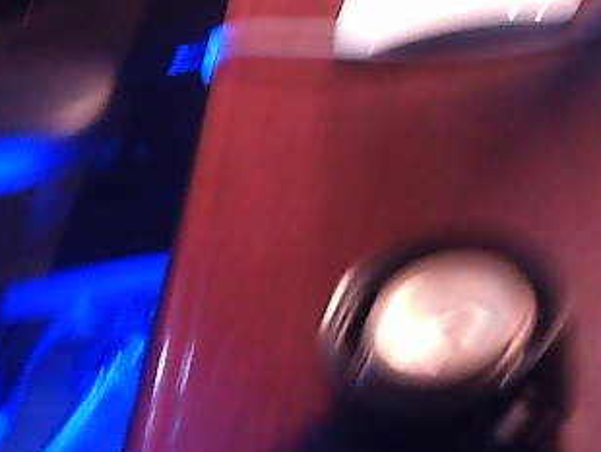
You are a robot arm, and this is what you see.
the surface at <144, 383> distance from lens: 28.6 centimeters
the surface at <216, 175> distance from lens: 35.7 centimeters
the surface at <274, 222> distance from lens: 32.6 centimeters
the surface at <396, 187> distance from lens: 32.3 centimeters
the surface at <555, 301> distance from lens: 20.9 centimeters
